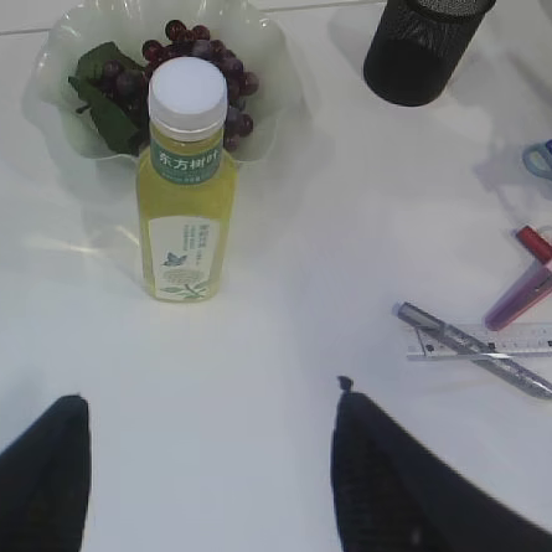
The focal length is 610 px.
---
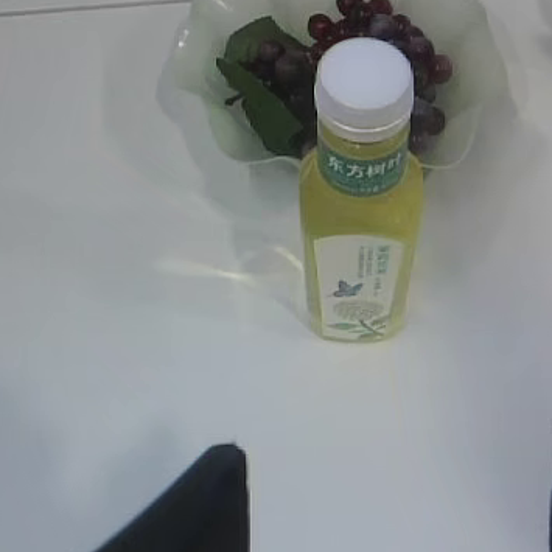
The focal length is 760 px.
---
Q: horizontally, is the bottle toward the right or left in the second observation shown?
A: right
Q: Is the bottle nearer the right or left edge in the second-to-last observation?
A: left
